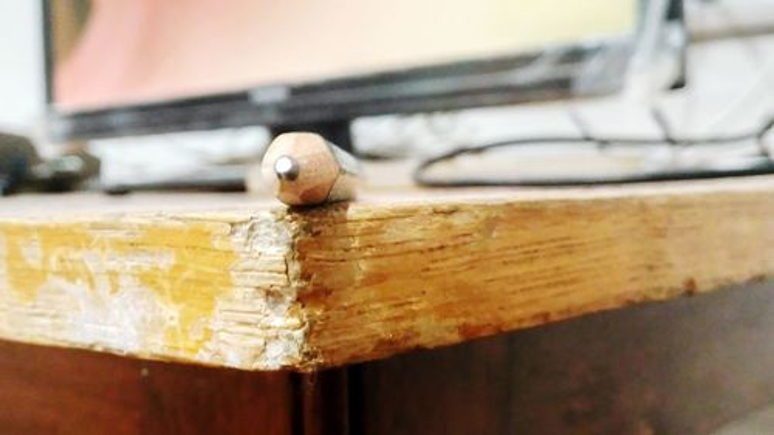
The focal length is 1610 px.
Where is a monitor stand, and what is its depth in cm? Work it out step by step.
Position in the image: (321, 129)
Edges: (270, 126), (350, 135)
Apparent size = √((350 − 270)² + (135 − 126)²) = 81 px
Real size ≈ 6.0 cm
Distance = focal length × real size / apparent size = 1610 × 6.0 / 81 = 119.3 cm
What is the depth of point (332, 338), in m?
0.653
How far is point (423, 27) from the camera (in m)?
1.105
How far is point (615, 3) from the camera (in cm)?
100.3
